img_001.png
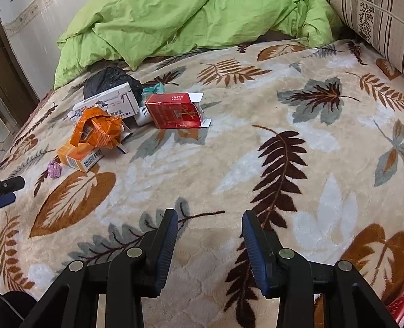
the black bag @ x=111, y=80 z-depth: 11 inches.
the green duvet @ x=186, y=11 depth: 19 inches.
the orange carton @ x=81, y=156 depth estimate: 11 inches.
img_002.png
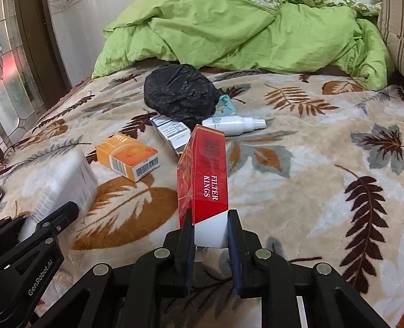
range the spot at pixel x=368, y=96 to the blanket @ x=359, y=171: 12 inches.
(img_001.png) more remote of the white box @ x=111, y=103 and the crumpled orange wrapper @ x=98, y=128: The white box.
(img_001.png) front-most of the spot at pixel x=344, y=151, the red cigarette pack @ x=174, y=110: The spot at pixel x=344, y=151.
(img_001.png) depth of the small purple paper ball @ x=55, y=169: 11 inches.
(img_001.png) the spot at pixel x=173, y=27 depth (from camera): 19 inches.
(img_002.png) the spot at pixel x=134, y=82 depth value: 21 inches.
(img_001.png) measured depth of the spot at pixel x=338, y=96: 11 inches.
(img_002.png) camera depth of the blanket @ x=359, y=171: 8 inches.
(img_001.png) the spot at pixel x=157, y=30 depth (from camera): 19 inches.
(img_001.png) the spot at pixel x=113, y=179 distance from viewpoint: 10 inches.
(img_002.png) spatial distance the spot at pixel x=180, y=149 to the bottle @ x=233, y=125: 3 inches.
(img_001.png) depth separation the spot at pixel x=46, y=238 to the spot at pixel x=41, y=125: 10 inches.
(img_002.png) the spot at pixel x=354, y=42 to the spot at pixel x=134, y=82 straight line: 29 inches.
